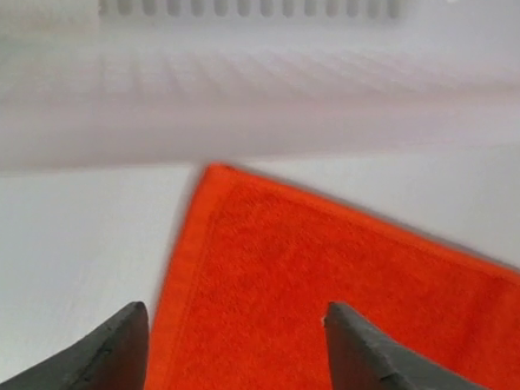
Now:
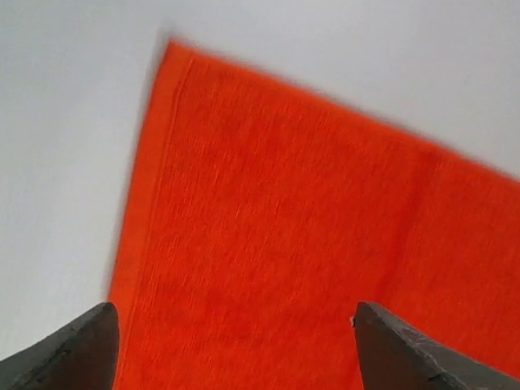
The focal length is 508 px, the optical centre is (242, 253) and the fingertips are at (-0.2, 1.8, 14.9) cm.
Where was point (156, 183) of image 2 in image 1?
[184, 310]
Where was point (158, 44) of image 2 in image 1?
[197, 168]
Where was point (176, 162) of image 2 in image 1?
[207, 288]
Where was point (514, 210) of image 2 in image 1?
out of view
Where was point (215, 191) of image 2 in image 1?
[247, 319]
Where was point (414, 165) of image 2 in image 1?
[476, 291]
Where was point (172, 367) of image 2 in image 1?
out of view
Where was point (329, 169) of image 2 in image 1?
[379, 295]
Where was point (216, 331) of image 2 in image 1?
out of view
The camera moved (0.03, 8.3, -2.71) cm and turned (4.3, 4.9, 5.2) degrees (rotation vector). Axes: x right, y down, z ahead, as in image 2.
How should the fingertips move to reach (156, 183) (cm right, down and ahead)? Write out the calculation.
Match in image 1: (184, 310)
Lens distortion: small
Corrected for the turn = (184, 310) rotated by (-4.3, -4.9, -5.2) degrees = (146, 357)
Shift in y = 357 - 183 = 174 px
Pixels from centre = 357 - 253 = 104 px
Depth = (focal length · move down - pixels from centre · move ahead) / shift = (508 · 8.3 - 104 · (-2.71)) / 174 = (4216.4 - (-281.84)) / 174 = 4498.24 / 174 = 25.9 cm
Right of the camera = (x - centre x) · depth / focal length = (156 - 242) · 25.9 / 508 = -4.4 cm
Down from the camera = (y - centre y) · depth / focal length = (183 - 253) · 25.9 / 508 = -3.6 cm
Offset = (right, down, depth) - fingertips = (-4.4, -3.6, 25.9) - (-0.2, 1.8, 14.9) = (-4.2, -5.4, 11.0) cm
If I closed now, would that point be between the fingertips? no
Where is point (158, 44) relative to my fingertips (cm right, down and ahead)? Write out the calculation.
Match in image 1: (197, 168)
Lens distortion: small
Corrected for the turn = (197, 168) rotated by (-4.3, -4.9, -5.2) degrees = (148, 212)
Shift in y = 212 - 44 = 168 px
Pixels from centre = 212 - 253 = -41 px
Depth = (focal length · move down - pixels from centre · move ahead) / shift = (508 · 8.3 - (-41) · (-2.71)) / 168 = (4216.4 - 111.11) / 168 = 4105.29 / 168 = 24.4 cm
Right of the camera = (x - centre x) · depth / focal length = (158 - 242) · 24.4 / 508 = -4.0 cm
Down from the camera = (y - centre y) · depth / focal length = (44 - 253) · 24.4 / 508 = -10.0 cm
Offset = (right, down, depth) - fingertips = (-4.0, -10.0, 24.4) - (-0.2, 1.8, 14.9) = (-3.8, -11.8, 9.5) cm
If I closed now, would that point be between the fingertips? no
